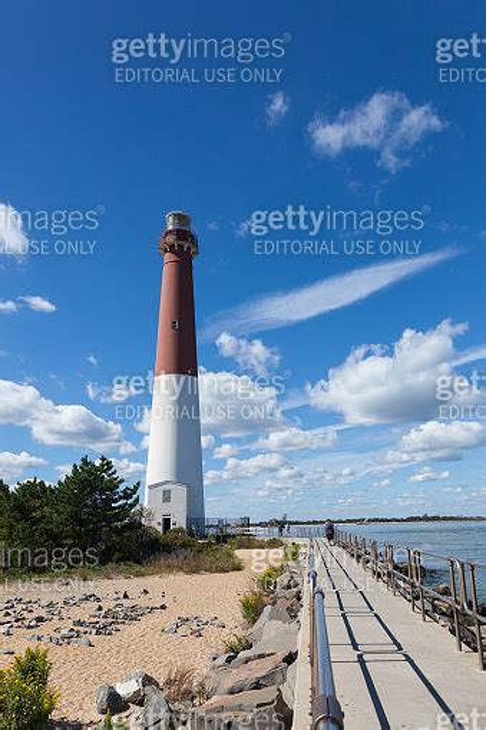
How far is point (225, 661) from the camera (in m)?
9.188
